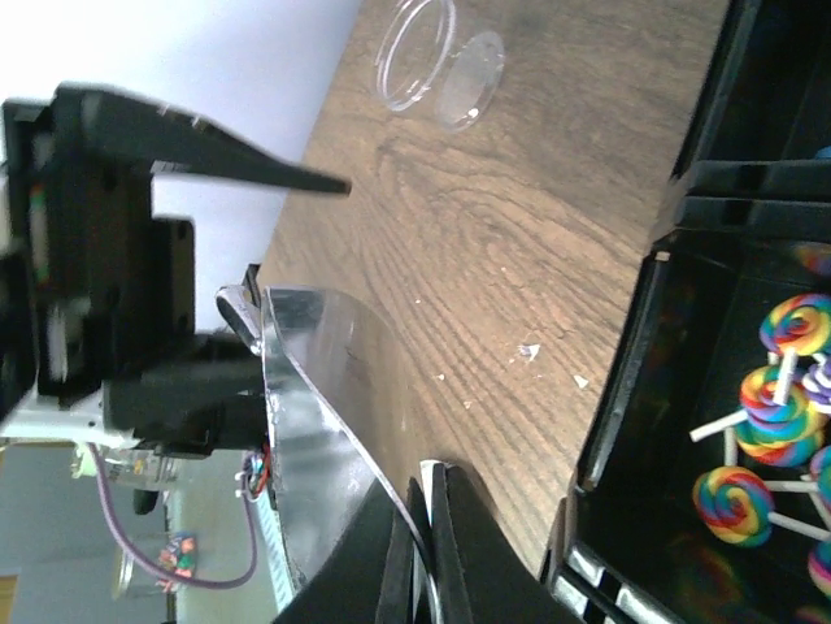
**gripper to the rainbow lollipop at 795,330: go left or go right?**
Right, I think.

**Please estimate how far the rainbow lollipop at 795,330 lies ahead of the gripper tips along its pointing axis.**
3.3 in forward.

